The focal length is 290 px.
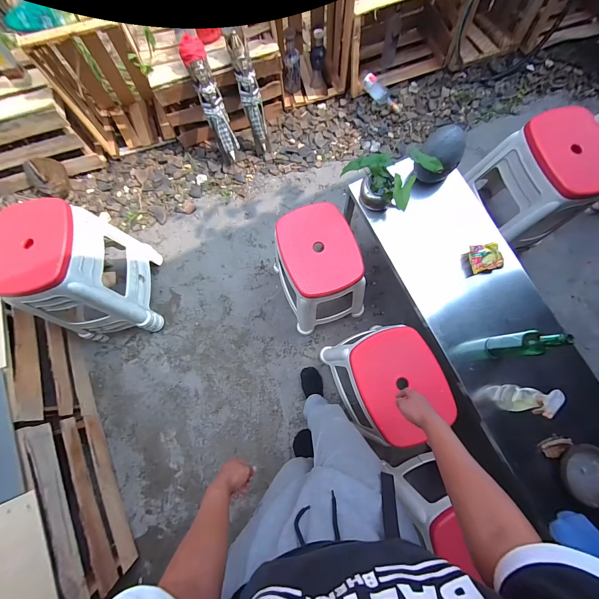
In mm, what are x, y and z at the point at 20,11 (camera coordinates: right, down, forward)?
(-923, -953, 960)

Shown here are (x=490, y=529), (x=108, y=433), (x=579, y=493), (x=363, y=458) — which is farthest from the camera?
(x=108, y=433)

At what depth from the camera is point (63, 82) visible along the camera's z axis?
1.237 metres

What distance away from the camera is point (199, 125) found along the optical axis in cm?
147.1

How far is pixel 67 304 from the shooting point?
103.7cm

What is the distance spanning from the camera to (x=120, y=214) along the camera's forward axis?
148.1 cm

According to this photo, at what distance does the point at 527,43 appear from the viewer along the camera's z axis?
56.45 inches

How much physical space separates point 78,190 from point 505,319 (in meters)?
1.973

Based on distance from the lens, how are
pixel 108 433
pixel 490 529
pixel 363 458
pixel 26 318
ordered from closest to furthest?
1. pixel 490 529
2. pixel 363 458
3. pixel 26 318
4. pixel 108 433

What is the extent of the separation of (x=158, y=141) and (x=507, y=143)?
62.37 inches

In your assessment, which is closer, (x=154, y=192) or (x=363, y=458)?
(x=363, y=458)

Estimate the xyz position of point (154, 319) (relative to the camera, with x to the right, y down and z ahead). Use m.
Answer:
(-0.637, 0.087, 1.272)

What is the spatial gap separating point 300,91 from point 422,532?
195.8 centimetres

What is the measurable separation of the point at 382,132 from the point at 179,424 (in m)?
1.714

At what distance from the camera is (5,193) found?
1.417 m

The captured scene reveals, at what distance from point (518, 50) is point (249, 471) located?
7.241 ft

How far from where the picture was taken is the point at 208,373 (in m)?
1.303

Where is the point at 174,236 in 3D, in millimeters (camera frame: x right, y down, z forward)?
(-636, -321, 1472)

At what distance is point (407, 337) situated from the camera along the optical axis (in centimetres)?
92.2

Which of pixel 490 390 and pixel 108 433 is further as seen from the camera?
pixel 108 433

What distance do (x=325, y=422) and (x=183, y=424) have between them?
2.396ft

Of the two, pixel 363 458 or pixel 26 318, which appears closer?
pixel 363 458

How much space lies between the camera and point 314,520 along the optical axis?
47.8cm
